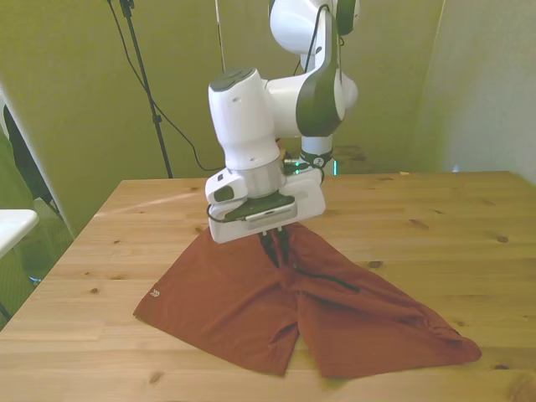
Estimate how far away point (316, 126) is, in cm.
49.0
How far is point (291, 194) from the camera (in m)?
0.54
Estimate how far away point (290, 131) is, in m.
0.52
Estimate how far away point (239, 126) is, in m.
0.45
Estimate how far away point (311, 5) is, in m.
0.59
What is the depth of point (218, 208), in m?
0.52
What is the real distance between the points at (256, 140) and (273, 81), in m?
0.12
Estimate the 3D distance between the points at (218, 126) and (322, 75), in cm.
17.1
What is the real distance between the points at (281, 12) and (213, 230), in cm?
41.7
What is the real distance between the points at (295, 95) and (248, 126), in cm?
9.4
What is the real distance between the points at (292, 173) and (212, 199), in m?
0.14
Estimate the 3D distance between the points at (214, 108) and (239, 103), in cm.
4.0
